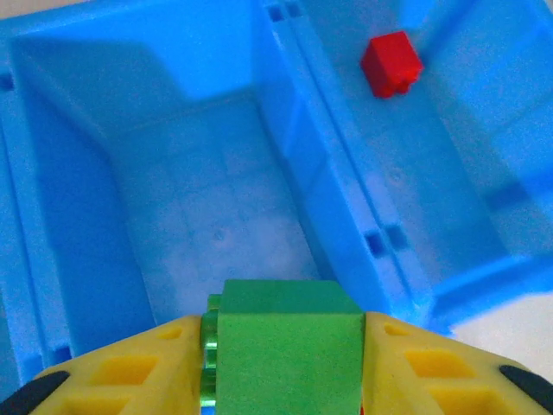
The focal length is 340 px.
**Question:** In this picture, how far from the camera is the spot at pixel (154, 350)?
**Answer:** Looks like 2.8 in.

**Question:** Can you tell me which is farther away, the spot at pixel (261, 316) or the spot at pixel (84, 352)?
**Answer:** I think the spot at pixel (84, 352).

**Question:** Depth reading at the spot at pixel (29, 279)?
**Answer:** I'd estimate 5.6 in.

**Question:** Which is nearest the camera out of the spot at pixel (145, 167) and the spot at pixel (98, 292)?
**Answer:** The spot at pixel (98, 292) is closer.

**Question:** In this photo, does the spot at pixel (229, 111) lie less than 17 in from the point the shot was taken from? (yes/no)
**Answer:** yes

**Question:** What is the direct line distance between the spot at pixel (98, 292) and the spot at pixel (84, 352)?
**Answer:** It's about 1.5 in.

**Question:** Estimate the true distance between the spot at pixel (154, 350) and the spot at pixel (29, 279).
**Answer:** I get 4.2 in.

